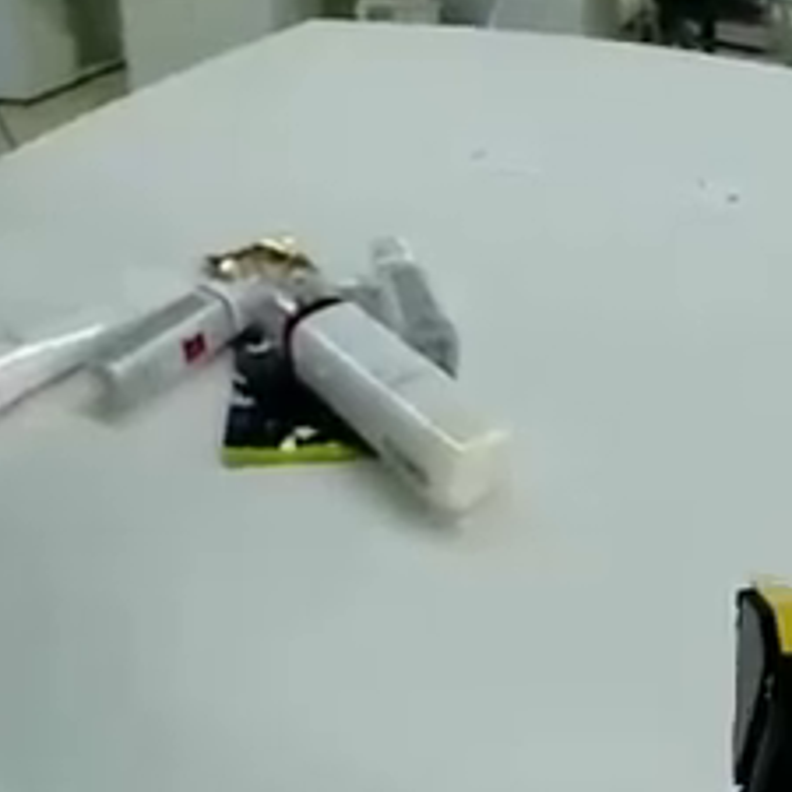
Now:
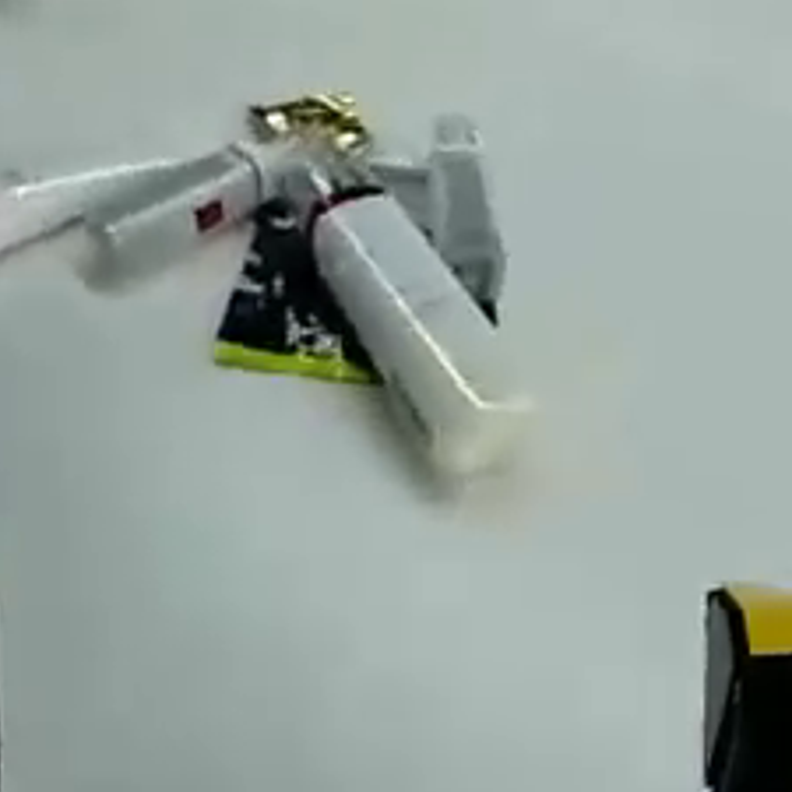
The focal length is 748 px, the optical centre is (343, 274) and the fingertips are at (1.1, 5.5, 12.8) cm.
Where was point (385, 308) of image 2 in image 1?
[365, 389]
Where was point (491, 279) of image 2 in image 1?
[448, 353]
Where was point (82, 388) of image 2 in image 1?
[110, 504]
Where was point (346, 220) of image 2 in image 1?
[317, 327]
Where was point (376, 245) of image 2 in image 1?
[348, 342]
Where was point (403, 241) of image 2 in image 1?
[370, 334]
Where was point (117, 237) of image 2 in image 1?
[120, 374]
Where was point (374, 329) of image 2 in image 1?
[359, 409]
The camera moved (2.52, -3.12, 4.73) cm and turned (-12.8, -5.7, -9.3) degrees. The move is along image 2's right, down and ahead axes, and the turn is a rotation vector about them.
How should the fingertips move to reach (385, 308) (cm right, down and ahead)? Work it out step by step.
Same point in image 1: (365, 389)
Lens distortion: small
With the camera's turn undone = (365, 389) rotated by (12.8, 5.7, 9.3) degrees = (434, 230)
Shift in y = 230 − 308 = -78 px
Pixels from centre = 230 − 274 = -44 px
Depth = (focal length × move down − pixels from centre × move ahead) ÷ shift = (748 × (-3.12) − (-44) × 4.73) ÷ (-78) = (-2333.76 − (-208.12)) ÷ (-78) = -2125.64 ÷ (-78) = 27.3 cm
Right of the camera = (x − centre x) × depth ÷ focal length = (385 − 343) × 27.3 ÷ 748 = 1.5 cm
Down from the camera = (y − centre y) × depth ÷ focal length = (308 − 274) × 27.3 ÷ 748 = 1.2 cm
Offset = (right, down, depth) − fingertips = (1.5, 1.2, 27.3) − (1.1, 5.5, 12.8) = (0.4, -4.3, 14.5) cm
Between the fingers? no
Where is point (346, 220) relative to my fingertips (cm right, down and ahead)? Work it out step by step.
Same point in image 1: (317, 327)
Lens distortion: small
With the camera's turn undone = (317, 327) rotated by (12.8, 5.7, 9.3) degrees = (397, 161)
Shift in y = 161 − 220 = -59 px
Pixels from centre = 161 − 274 = -113 px
Depth = (focal length × move down − pixels from centre × move ahead) ÷ shift = (748 × (-3.12) − (-113) × 4.73) ÷ (-59) = (-2333.76 − (-534.49)) ÷ (-59) = -1799.27 ÷ (-59) = 30.5 cm
Right of the camera = (x − centre x) × depth ÷ focal length = (346 − 343) × 30.5 ÷ 748 = 0.1 cm
Down from the camera = (y − centre y) × depth ÷ focal length = (220 − 274) × 30.5 ÷ 748 = -2.2 cm
Offset = (right, down, depth) − fingertips = (0.1, -2.2, 30.5) − (1.1, 5.5, 12.8) = (-1.0, -7.7, 17.7) cm
Between the fingers? no
